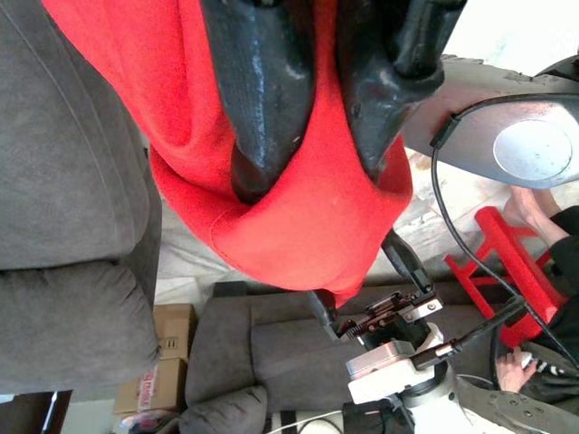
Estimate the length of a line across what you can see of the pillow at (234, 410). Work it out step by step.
Actual size ≈ 24.5 cm
Endpoints: (187, 410), (266, 410)
Size in the image = 266 − 187 = 79 px
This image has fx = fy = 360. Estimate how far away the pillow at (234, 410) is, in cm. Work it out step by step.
Distance from the camera = focal length × actual size ÷ size in the image = 360 × 24.5 ÷ 79 = 111.6 cm
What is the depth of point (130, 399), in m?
1.297
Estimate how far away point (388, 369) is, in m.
0.234
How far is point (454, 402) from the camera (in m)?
0.269
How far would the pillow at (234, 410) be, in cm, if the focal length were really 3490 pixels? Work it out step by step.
Distance from the camera = focal length × actual size ÷ size in the image = 3490 × 24.5 ÷ 79 = 1082.3 cm
